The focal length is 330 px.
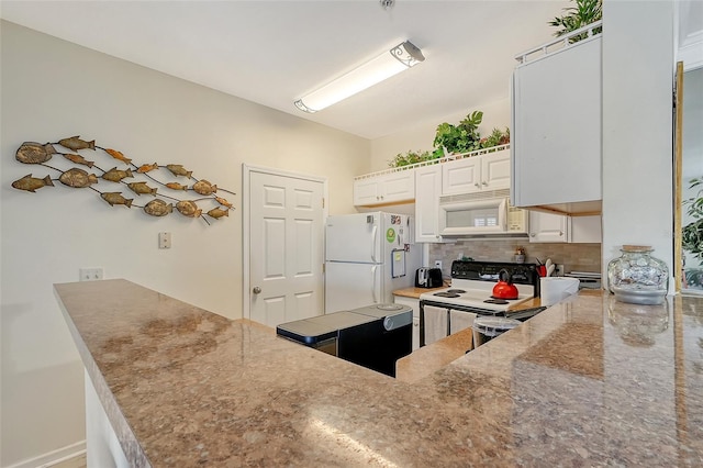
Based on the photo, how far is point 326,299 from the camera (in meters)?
3.37

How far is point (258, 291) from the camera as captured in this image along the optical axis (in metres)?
2.89

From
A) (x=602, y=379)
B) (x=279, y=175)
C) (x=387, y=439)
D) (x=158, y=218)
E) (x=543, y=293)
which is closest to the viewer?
(x=387, y=439)

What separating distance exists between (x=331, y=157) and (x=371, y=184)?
1.72ft

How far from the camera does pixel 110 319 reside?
773 mm

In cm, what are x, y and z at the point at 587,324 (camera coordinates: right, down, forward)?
(62, 24, 86)

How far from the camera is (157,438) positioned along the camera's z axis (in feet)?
1.04

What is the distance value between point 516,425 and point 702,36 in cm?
240

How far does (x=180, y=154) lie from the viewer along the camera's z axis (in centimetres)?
251

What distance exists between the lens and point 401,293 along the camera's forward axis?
9.60 feet

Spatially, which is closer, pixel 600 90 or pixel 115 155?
pixel 600 90

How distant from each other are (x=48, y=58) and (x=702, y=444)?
3025mm

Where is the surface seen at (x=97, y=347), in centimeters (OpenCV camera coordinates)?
(-45, 20, 58)

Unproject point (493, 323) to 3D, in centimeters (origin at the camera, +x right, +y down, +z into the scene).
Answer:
(42, 26, 97)

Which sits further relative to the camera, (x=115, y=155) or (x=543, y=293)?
(x=115, y=155)

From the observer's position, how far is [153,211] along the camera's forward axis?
91.5 inches

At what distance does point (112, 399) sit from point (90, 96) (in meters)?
2.47

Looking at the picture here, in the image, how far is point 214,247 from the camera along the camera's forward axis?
8.73 feet

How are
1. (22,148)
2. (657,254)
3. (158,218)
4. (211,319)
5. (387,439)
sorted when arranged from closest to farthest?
(387,439), (211,319), (657,254), (22,148), (158,218)

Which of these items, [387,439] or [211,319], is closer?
[387,439]

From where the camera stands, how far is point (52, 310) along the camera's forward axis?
198cm

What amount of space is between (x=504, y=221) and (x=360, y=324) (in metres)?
2.12

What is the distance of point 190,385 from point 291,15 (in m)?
2.00
